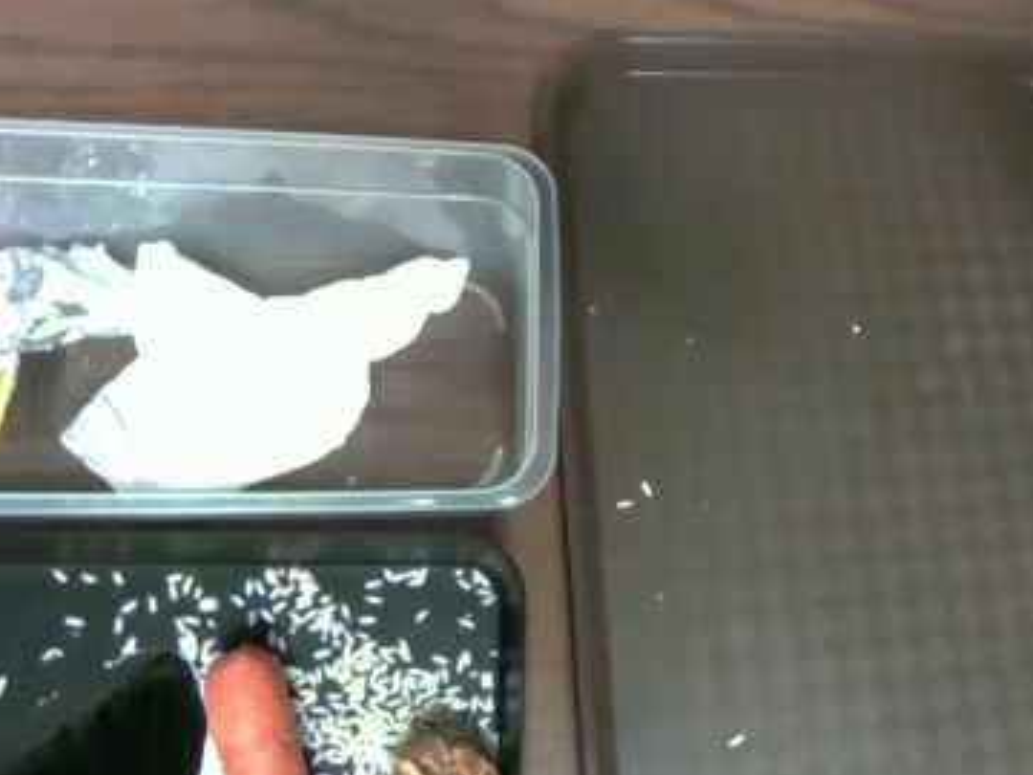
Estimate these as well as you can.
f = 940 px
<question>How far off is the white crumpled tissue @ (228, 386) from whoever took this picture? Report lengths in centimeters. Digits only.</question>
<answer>37.9</answer>
